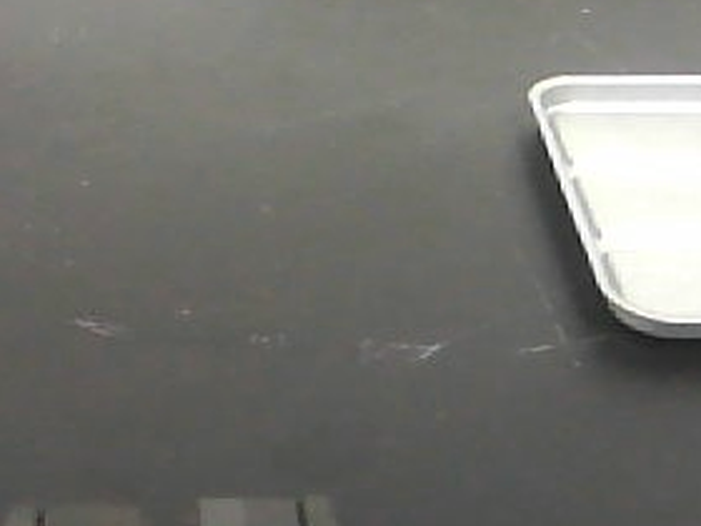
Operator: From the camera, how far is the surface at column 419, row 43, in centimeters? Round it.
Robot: 52 centimeters
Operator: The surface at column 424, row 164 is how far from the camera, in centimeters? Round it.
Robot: 44 centimeters
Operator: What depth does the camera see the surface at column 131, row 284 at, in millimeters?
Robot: 375 millimeters
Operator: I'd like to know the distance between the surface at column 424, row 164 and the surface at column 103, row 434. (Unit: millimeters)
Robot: 170 millimeters
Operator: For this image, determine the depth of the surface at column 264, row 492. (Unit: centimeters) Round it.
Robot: 31 centimeters
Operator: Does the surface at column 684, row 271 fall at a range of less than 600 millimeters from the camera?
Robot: yes
